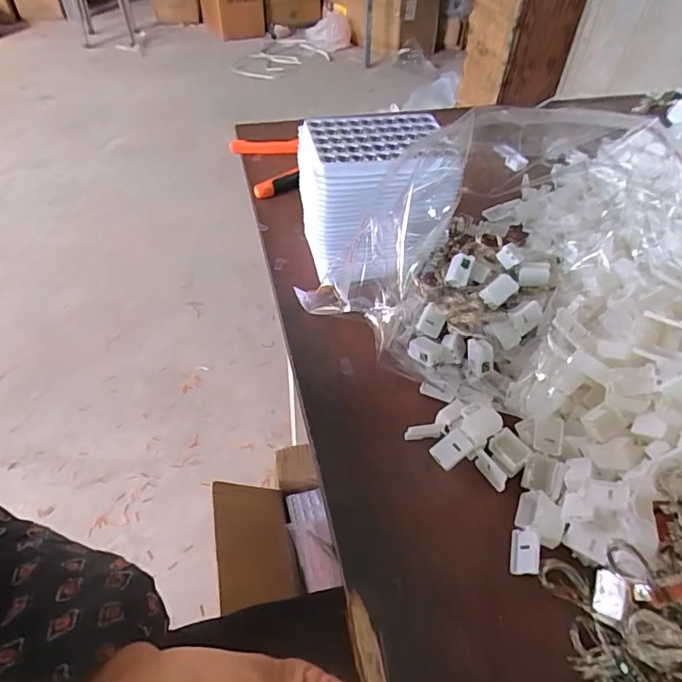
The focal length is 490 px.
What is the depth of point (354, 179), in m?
0.409
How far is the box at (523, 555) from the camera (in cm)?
31.3
